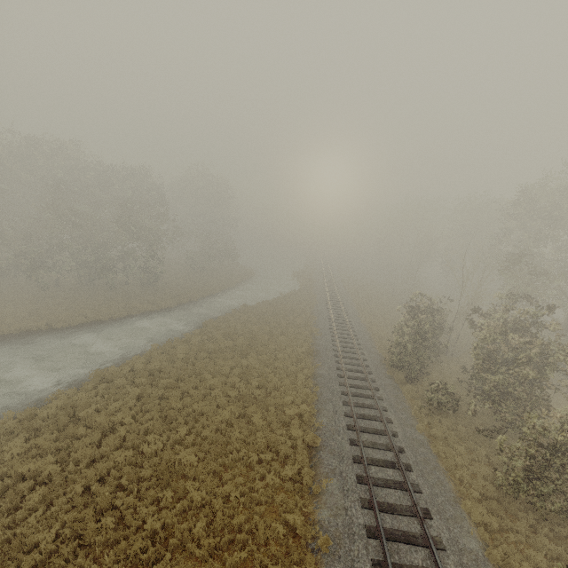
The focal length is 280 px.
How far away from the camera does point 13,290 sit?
99.2ft

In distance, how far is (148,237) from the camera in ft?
112

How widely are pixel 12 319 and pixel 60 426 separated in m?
16.1

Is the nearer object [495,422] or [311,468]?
[311,468]

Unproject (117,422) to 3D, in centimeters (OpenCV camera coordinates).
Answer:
(-797, 666, 1361)

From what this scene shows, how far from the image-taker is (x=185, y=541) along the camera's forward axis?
906 cm

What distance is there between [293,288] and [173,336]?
979 inches

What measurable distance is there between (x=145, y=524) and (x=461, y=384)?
19.1 meters

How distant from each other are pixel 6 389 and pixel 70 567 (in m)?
12.5

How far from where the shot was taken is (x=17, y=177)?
26.6 m

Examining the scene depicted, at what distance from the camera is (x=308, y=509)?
10.3m

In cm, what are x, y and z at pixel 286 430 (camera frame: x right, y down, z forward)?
(11, 753, 1456)

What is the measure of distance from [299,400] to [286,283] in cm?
3413

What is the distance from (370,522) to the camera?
9.76 metres

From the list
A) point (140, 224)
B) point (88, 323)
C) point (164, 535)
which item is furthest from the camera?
point (140, 224)

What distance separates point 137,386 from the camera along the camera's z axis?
16.8 m

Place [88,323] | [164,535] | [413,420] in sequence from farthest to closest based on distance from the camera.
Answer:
1. [88,323]
2. [413,420]
3. [164,535]

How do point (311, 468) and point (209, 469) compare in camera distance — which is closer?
point (209, 469)

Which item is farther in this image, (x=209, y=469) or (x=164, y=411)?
(x=164, y=411)

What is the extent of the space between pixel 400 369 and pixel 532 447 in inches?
418
